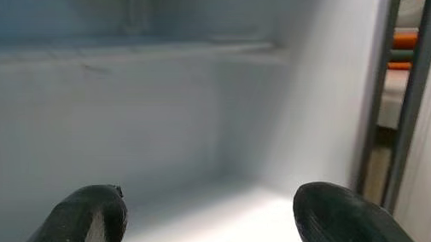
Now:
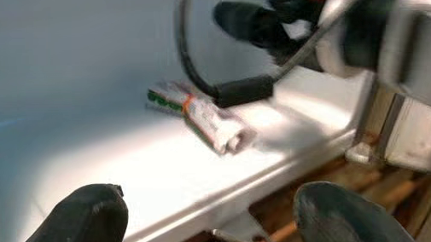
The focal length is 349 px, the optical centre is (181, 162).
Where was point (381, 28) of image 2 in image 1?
moved
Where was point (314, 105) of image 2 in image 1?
hidden
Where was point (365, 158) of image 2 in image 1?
out of view
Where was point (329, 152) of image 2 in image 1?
out of view
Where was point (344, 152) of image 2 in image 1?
out of view
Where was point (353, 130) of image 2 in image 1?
hidden
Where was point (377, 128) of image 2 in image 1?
hidden
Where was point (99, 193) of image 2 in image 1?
on the gripper
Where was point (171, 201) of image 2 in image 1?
out of view
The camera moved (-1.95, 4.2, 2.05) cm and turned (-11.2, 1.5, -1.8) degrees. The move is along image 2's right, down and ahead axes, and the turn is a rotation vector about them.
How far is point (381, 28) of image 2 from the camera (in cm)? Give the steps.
In image 1: it moved, so can't triangulate
Depth by eye ≈ 18.1 cm
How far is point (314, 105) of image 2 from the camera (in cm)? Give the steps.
In image 1: hidden, so can't triangulate
Depth by eye ≈ 39.5 cm
